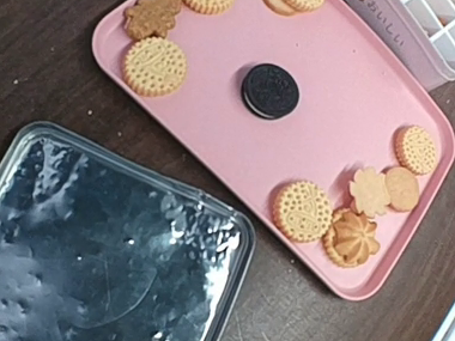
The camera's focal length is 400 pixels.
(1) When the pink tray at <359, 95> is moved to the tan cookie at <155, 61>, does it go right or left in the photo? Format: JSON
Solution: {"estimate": "left"}
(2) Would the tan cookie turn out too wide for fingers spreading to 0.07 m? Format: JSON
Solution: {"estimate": false}
